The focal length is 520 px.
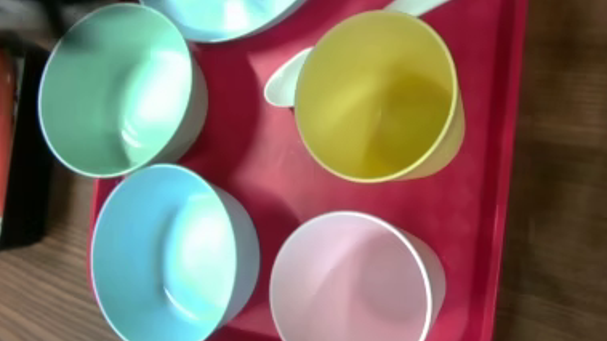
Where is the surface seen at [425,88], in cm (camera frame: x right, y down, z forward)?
(6.9, -4.5, 29.1)

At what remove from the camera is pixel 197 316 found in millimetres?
363

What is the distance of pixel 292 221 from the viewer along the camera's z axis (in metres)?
0.338

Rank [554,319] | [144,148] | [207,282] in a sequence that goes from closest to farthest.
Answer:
[554,319], [207,282], [144,148]

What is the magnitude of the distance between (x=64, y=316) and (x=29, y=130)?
15.4 cm

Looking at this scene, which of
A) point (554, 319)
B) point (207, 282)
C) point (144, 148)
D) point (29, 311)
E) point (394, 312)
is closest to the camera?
point (554, 319)

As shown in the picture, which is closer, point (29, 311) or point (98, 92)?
point (98, 92)

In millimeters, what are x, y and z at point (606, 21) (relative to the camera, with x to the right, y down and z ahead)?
(158, -78, 267)

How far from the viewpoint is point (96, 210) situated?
0.402 meters

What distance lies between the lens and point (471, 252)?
282 millimetres

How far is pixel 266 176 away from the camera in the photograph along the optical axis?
1.150 ft

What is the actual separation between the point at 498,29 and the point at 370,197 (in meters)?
0.120

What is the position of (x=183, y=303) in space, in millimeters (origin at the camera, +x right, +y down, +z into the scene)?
(-85, 95, 371)

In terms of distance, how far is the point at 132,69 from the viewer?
409 mm

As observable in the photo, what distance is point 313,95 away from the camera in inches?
10.49

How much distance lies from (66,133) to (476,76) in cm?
27.3

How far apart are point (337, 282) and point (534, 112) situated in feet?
0.465

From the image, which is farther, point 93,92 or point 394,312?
point 93,92

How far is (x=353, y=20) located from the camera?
24.5 centimetres

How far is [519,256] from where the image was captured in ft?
0.895

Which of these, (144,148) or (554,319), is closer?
(554,319)

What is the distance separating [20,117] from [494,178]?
358 millimetres

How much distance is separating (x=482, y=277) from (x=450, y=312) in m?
0.028
